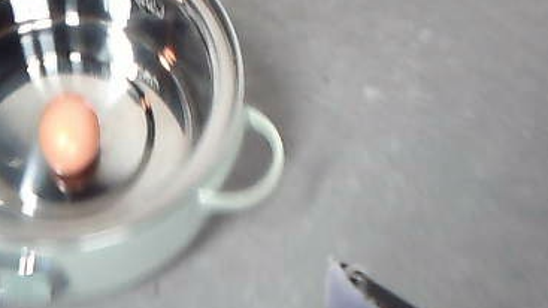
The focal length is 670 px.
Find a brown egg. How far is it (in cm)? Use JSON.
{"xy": [69, 135], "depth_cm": 45.2}
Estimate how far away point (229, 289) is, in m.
0.501
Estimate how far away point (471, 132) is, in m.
0.568
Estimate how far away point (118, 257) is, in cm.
40.5
